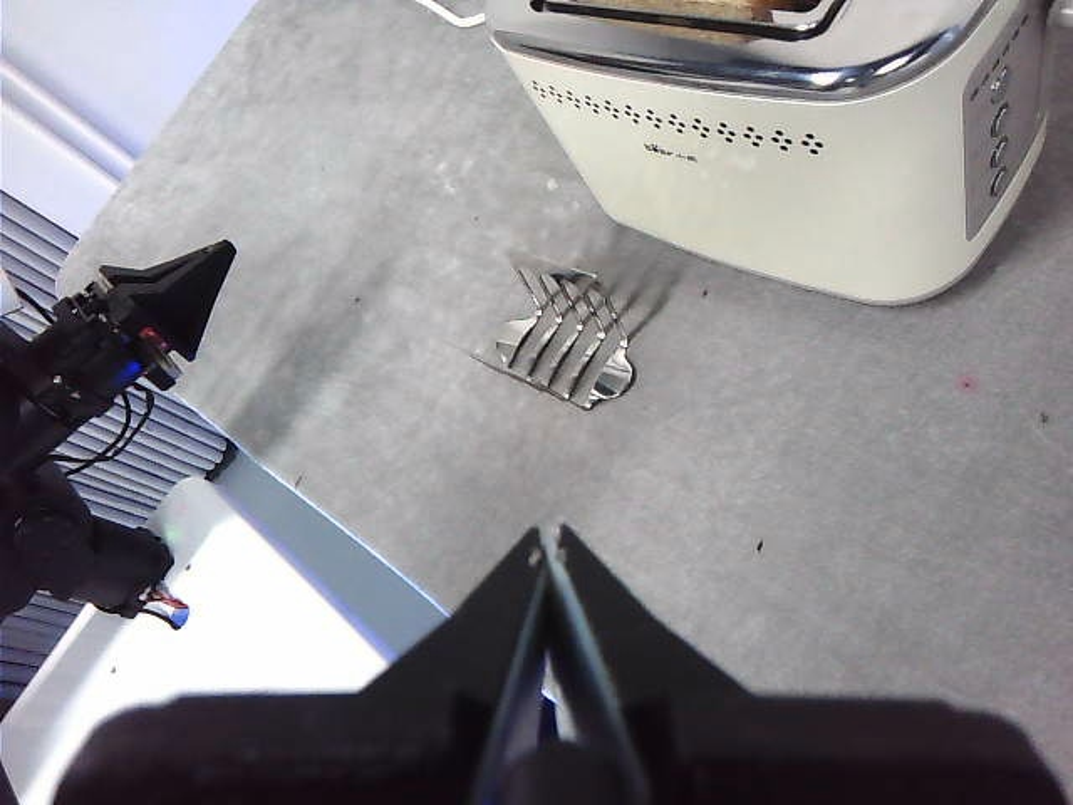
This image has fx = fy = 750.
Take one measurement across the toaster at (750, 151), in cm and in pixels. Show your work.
Physical size: about 24.5 cm
Opposite edges: (565, 151), (1040, 151)
Size in pixels = 1040 - 565 = 475 px
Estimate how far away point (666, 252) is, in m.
0.502
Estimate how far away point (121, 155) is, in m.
1.317
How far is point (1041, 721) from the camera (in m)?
0.317
